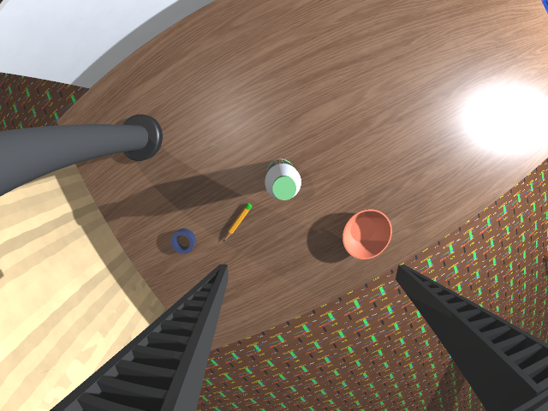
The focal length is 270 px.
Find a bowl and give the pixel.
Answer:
(366, 234)

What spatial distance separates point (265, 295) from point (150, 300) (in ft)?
1.266

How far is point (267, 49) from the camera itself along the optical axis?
0.443m

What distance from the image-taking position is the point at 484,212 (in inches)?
52.29

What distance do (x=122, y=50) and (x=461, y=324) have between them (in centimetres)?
86.4

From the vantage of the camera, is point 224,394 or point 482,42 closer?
point 482,42

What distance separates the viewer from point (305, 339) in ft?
4.960

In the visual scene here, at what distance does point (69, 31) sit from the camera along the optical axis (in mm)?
384

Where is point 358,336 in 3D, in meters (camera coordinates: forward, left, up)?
(1.515, -0.527, -0.822)

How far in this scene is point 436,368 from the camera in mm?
1636

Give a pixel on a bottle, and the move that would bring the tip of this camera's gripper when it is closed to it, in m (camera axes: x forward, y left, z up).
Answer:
(282, 182), offset (0.205, 0.011, 0.063)

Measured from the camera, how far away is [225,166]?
0.495 m

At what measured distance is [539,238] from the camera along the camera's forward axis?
1382 millimetres

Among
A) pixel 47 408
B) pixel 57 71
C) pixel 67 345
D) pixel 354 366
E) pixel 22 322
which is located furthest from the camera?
pixel 354 366

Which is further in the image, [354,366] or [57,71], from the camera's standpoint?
[354,366]

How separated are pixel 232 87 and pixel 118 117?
240 mm

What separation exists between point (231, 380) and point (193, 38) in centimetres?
193.5

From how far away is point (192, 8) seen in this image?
0.600 metres

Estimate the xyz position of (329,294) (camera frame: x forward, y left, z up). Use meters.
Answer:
(0.561, -0.120, -0.194)

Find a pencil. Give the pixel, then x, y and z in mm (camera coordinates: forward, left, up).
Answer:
(238, 220), at (509, 67, -28)
